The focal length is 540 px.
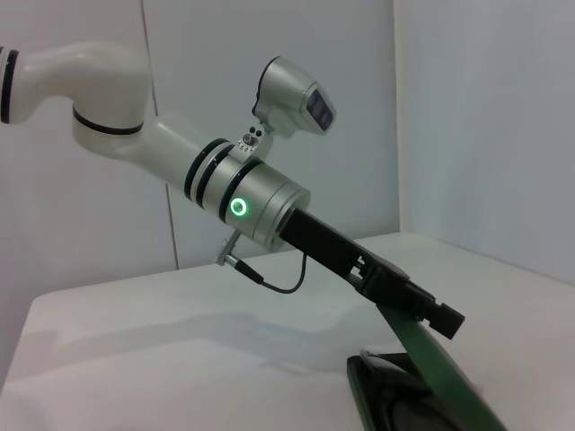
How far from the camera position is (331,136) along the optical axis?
2.792 ft

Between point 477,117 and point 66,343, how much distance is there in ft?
1.844

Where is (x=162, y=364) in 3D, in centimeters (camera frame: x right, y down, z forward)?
(-12.2, 13.6, 50.7)

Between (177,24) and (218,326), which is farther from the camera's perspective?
(177,24)

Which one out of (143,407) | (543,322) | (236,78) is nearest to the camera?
(143,407)

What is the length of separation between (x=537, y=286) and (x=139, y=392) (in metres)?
0.454

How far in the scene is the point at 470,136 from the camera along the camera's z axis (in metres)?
0.737

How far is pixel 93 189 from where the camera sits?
0.722m

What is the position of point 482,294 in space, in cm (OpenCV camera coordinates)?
(21.6, 8.8, 62.7)

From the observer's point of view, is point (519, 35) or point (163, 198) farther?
point (163, 198)

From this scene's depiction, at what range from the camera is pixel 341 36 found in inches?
32.12

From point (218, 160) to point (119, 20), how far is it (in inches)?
15.45

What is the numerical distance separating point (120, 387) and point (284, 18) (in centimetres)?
54.2

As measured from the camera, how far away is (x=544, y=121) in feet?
2.036

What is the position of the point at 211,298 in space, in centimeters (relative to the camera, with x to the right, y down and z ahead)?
(-10.1, 10.0, 66.9)

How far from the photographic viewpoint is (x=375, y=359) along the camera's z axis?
1.486 ft

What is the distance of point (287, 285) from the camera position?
0.705 meters

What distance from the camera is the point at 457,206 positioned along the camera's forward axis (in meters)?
0.787

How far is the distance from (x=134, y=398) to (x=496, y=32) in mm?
570

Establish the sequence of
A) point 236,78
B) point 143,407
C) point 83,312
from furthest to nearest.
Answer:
point 236,78
point 83,312
point 143,407

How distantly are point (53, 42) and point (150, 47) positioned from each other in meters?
0.115

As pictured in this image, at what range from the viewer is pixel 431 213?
0.847 meters

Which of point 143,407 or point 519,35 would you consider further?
point 519,35
